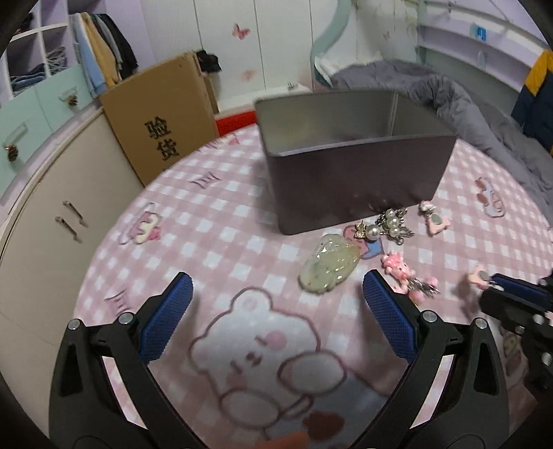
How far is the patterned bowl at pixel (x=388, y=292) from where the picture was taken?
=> Not in frame
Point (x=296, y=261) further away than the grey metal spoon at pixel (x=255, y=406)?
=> No grey metal spoon visible
What's the depth to the pale green jade pendant?
=> Approx. 13 cm
For this image, determine the depth of point (x=345, y=56).
=> Approx. 129 cm
